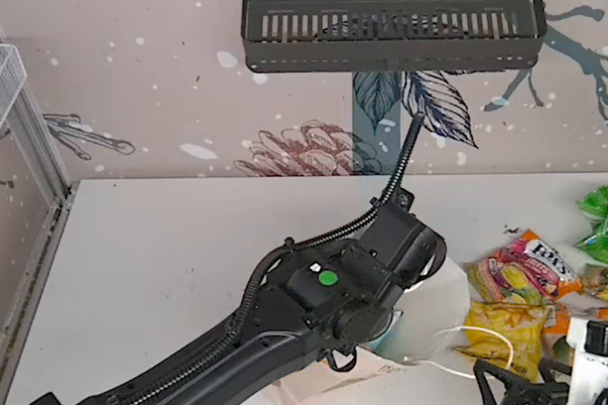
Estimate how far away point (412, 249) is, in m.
0.605
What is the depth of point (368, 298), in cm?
55.4
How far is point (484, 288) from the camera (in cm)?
105.5
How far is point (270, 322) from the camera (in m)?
0.521
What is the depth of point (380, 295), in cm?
59.3
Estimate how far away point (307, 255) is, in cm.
57.2
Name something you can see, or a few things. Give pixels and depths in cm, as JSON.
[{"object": "Fox's fruits candy packet", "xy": [530, 268], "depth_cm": 106.2}]
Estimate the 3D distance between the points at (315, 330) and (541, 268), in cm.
62.3
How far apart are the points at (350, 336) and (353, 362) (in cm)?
11.0
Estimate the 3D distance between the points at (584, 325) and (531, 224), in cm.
51.0
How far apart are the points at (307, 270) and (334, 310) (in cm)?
4.6
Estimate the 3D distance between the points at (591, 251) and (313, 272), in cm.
65.2
